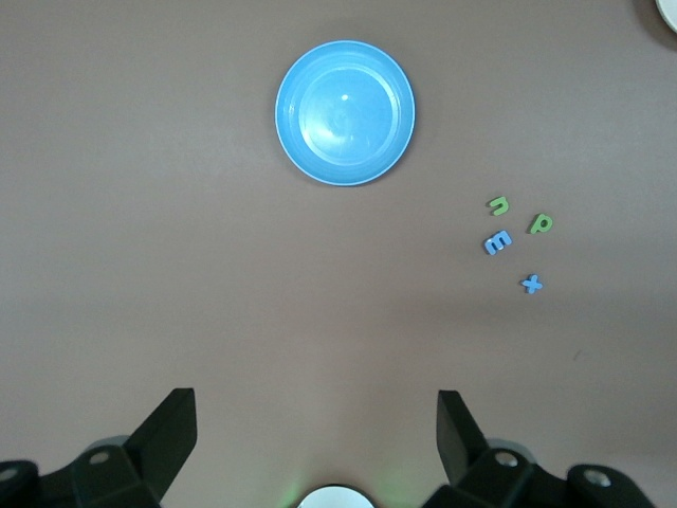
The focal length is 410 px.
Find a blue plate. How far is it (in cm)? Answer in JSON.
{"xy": [344, 106], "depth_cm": 60.1}
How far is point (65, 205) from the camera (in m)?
0.654
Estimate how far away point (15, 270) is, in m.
0.677
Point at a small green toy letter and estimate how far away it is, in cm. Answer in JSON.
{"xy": [542, 224], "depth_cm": 61.7}
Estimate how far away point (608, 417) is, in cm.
66.4
